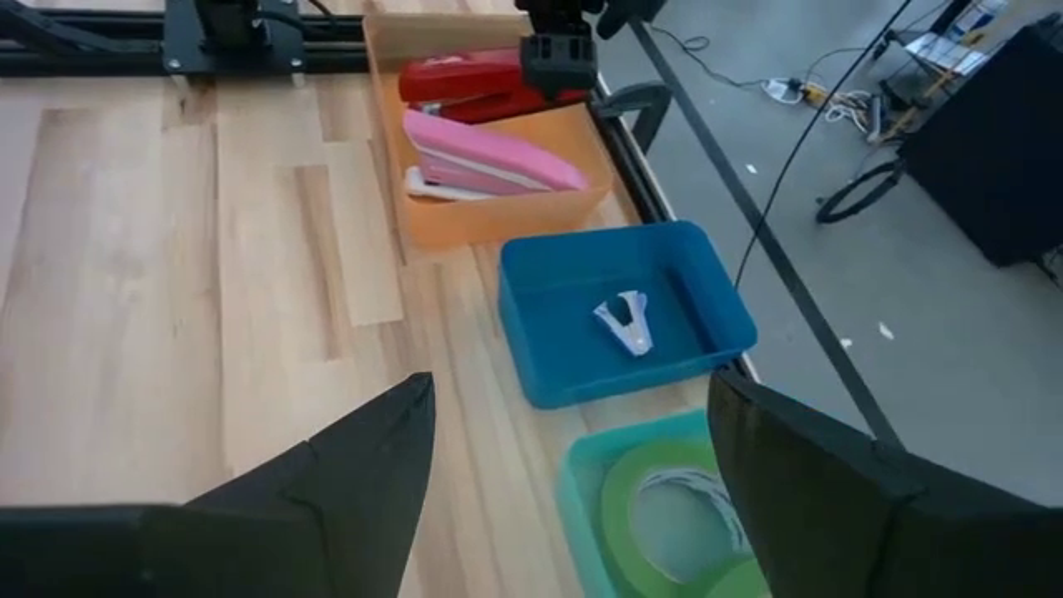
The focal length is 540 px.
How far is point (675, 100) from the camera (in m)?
2.11
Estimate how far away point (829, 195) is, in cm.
197.3
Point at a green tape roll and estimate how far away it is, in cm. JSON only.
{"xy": [661, 455], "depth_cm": 39.6}
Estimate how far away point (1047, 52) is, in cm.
166.6
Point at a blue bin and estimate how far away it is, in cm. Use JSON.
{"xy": [567, 271], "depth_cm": 46.8}
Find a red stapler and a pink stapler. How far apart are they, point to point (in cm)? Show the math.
Red stapler: at (467, 85), depth ≈ 49.2 cm
Pink stapler: at (477, 165), depth ≈ 46.4 cm
Difference across the image ≈ 8.1 cm
Depth difference = 49.2 - 46.4 = 2.8 cm
Straight-line distance = √(difference across the image² + depth difference²) = √(8.1² + 2.8²) = 8.6 cm
